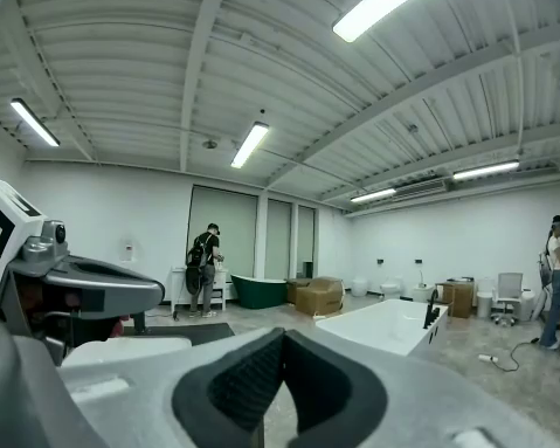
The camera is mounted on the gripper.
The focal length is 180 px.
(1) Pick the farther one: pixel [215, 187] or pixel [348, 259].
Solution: pixel [348, 259]
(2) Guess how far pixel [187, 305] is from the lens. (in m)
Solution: around 3.09 m
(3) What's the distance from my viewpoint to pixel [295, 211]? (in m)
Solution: around 4.93 m
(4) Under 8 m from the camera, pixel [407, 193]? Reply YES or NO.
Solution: YES
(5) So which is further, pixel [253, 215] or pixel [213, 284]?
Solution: pixel [253, 215]
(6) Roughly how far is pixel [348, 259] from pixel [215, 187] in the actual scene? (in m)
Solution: around 4.70 m
